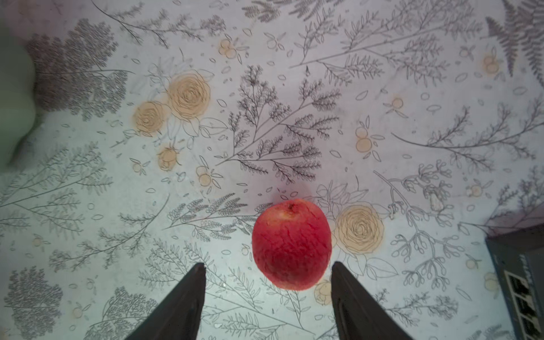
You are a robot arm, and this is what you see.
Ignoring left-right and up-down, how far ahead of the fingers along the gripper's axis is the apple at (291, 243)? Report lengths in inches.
0.6 in ahead.
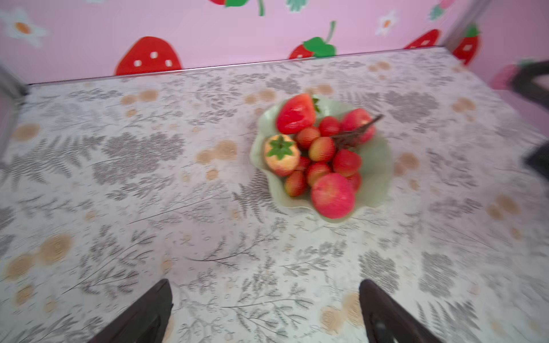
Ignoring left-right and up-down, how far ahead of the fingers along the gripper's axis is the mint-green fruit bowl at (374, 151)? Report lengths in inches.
9.7 in ahead.
